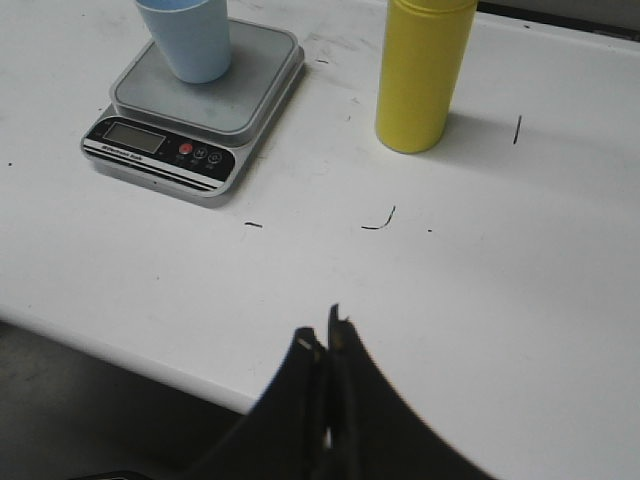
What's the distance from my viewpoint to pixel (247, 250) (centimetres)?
It's about 40.4 centimetres away.

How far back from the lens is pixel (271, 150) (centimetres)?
That's 46.0 centimetres.

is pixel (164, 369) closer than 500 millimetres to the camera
Yes

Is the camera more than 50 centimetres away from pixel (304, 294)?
No

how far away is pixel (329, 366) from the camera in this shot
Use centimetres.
About 9.4 centimetres from the camera.

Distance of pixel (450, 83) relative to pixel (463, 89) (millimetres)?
Somewhere around 115 millimetres.

